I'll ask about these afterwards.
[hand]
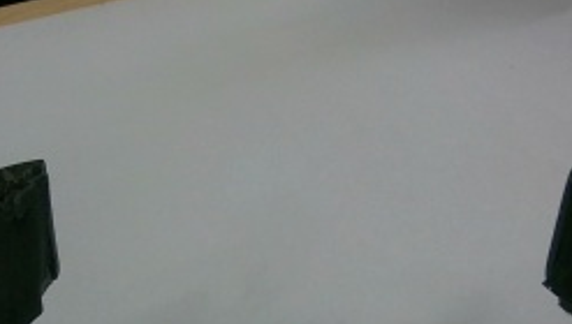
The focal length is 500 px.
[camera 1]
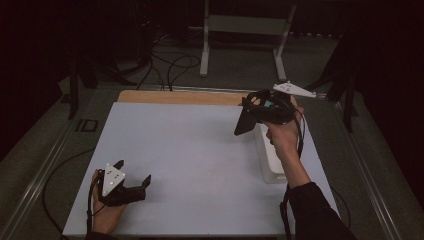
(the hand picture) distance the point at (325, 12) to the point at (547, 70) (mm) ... 147
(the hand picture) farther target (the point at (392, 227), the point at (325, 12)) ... point at (325, 12)
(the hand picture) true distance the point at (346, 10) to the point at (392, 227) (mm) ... 207
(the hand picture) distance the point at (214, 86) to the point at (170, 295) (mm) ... 142
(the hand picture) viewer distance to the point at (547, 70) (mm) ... 293
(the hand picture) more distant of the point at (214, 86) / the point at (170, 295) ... point at (214, 86)
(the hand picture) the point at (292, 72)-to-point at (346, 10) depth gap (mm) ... 64
